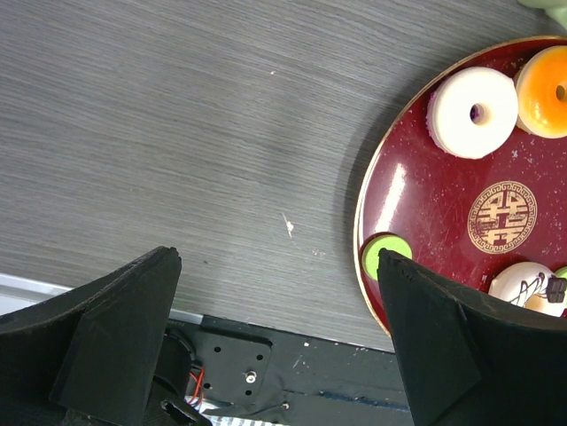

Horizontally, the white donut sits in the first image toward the right.
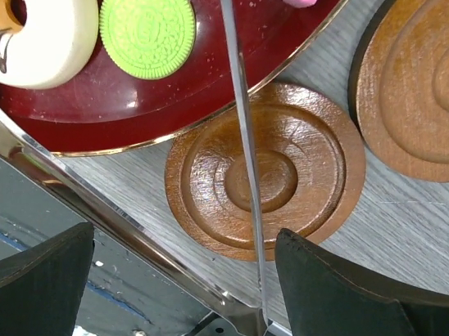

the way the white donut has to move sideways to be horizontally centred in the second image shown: right.
